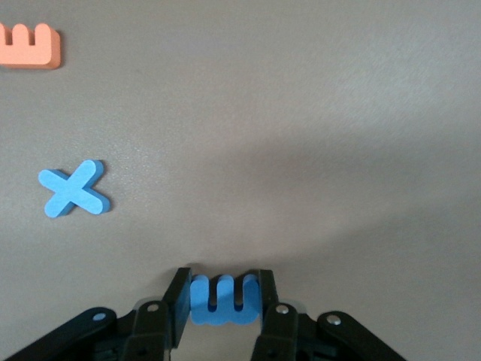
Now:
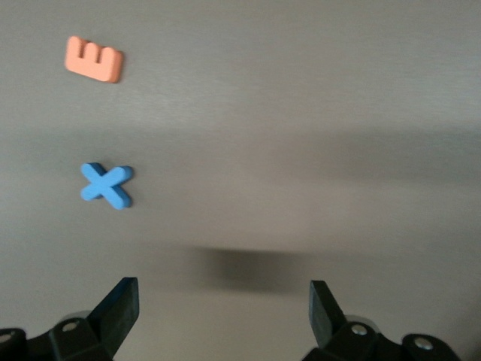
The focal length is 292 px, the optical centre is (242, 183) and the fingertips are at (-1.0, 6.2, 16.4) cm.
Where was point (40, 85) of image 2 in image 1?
out of view
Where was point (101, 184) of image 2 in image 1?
[68, 190]
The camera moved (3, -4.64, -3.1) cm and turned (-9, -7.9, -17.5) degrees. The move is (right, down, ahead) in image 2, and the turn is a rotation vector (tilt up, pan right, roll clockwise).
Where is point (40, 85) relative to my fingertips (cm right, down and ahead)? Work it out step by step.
Match in image 1: out of view, so can't triangulate
Depth by eye ≈ 19.3 cm
Right of the camera ≈ -13.5 cm
Down from the camera ≈ -6.6 cm
Offset = (right, down, depth) - fingertips = (-13.5, -6.6, 19.3) - (-1.0, 6.2, 16.4) = (-12.5, -12.8, 2.9) cm
Between the fingers? no
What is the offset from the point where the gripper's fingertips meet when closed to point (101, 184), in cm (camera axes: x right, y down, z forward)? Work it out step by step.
Match in image 1: (68, 190)
Lens distortion: small
With the camera's turn undone = (68, 190) rotated by (9, 7.9, 17.5) degrees = (128, 101)
Parallax in y = 101 - 184 = -83 px
Pixels from centre = 101 - 183 = -82 px
Depth = (focal length · move down - pixels from centre · move ahead) / parallax = (292 · (-4.64) - (-82) · (-3.1)) / (-83) = (-1354.88 - 254.2) / (-83) = -1609.08 / (-83) = 19.4 cm
Right of the camera = (x - centre x) · depth / focal length = (101 - 242) · 19.4 / 292 = -9.4 cm
Down from the camera = (y - centre y) · depth / focal length = (184 - 183) · 19.4 / 292 = 0.1 cm
Offset = (right, down, depth) - fingertips = (-9.4, 0.1, 19.4) - (-1.0, 6.2, 16.4) = (-8.4, -6.1, 3.0) cm
Between the fingers? no
